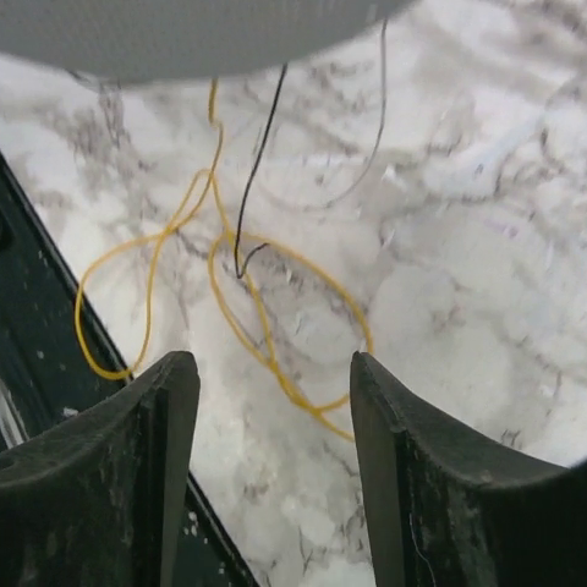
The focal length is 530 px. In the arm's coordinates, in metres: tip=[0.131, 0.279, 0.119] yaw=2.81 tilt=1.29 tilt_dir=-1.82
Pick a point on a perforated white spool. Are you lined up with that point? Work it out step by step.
Perforated white spool: at (130, 42)
Spot straight below the gripper: (345, 425)
Error right in the image: about -0.031 m
Error up in the image: about 0.090 m
Image right, in the arm's axes = (cos(yaw), sin(yaw)) = (cos(2.81), sin(2.81)) = (-0.946, 0.326)
Image up, in the arm's axes = (-sin(yaw), cos(yaw)) = (-0.326, -0.946)
Move = error right * image right + error up * image up = -0.031 * (-0.946, 0.326) + 0.090 * (-0.326, -0.946) = (0.000, -0.095) m
Goal = tip + move = (0.131, 0.279) + (0.000, -0.095) = (0.131, 0.184) m
Distance to move = sqrt(0.000^2 + (-0.095)^2) = 0.095 m
Lined up (within 0.02 m)? 0.095 >= 0.02, so no
